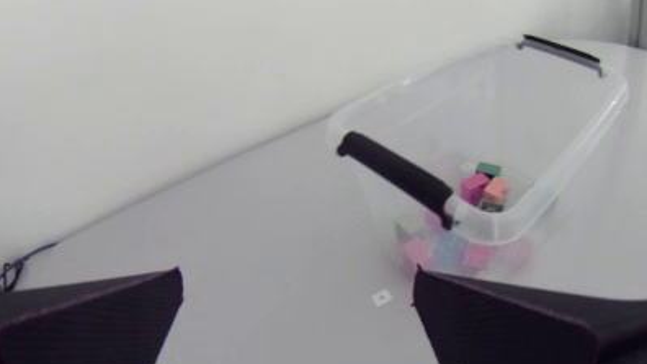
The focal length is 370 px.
- Is it the case that point (315,195) lies farther from the camera than the container at (571,124)? Write 1 for yes and 0 for no.
- 1
- camera to point (0,224) distance pls
- About 49.0 cm.
- If I'm looking through this camera, how far away is the bricks at (480,188)?
- About 42.0 cm.
- Can you tell how far point (337,165) is from the camera?
- About 56.2 cm.
- I need the actual distance from point (337,165) to the container at (571,124), not the on-screen one.
- About 34.0 cm.
